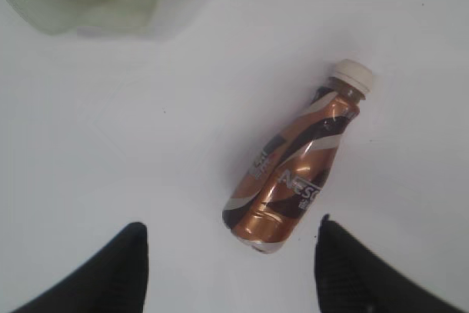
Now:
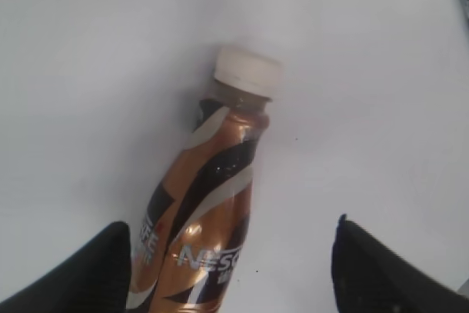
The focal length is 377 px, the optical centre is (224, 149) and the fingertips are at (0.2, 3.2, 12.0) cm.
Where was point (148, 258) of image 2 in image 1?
[258, 175]
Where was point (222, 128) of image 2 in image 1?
[329, 105]
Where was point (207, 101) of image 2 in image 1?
[323, 88]
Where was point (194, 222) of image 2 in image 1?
[296, 157]
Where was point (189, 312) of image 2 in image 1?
[275, 218]
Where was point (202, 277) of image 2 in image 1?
[291, 196]
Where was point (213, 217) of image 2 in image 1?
[309, 157]
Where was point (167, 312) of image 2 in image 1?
[261, 214]
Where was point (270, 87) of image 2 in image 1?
[367, 88]
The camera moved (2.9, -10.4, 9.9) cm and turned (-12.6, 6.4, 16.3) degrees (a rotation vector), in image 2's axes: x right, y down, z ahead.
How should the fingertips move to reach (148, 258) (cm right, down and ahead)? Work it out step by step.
Same point in image 1: (258, 175)
Lens distortion: small
With the camera's turn undone = (258, 175) rotated by (12.6, -6.4, -16.3) degrees = (210, 88)
Parallax in y = 88 - 258 = -170 px
Pixels from centre = 88 - 149 = -61 px
Depth = (focal length * move down - pixels from centre * move ahead) / parallax = (377 * (-10.4) - (-61) * 9.9) / (-170) = (-3920.8 - (-603.9)) / (-170) = -3316.9 / (-170) = 19.5 cm
Right of the camera = (x - centre x) * depth / focal length = (148 - 224) * 19.5 / 377 = -3.9 cm
Down from the camera = (y - centre y) * depth / focal length = (258 - 149) * 19.5 / 377 = 5.6 cm
From the fingertips = (right, down, depth) - fingertips = (-3.9, 5.6, 19.5) - (0.2, 3.2, 12.0) = (-4.1, 2.4, 7.5) cm
Is that point where the fingertips would close? no
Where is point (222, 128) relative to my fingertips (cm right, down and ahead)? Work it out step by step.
Same point in image 1: (329, 105)
Lens distortion: small
With the camera's turn undone = (329, 105) rotated by (12.6, -6.4, -16.3) degrees = (261, -3)
Parallax in y = -3 - 128 = -131 px
Pixels from centre = -3 - 149 = -152 px
Depth = (focal length * move down - pixels from centre * move ahead) / parallax = (377 * (-10.4) - (-152) * 9.9) / (-131) = (-3920.8 - (-1504.8)) / (-131) = -2416 / (-131) = 18.4 cm
Right of the camera = (x - centre x) * depth / focal length = (222 - 224) * 18.4 / 377 = -0.1 cm
Down from the camera = (y - centre y) * depth / focal length = (128 - 149) * 18.4 / 377 = -1.0 cm
From the fingertips = (right, down, depth) - fingertips = (-0.1, -1.0, 18.4) - (0.2, 3.2, 12.0) = (-0.3, -4.2, 6.4) cm
Is that point where the fingertips would close? no
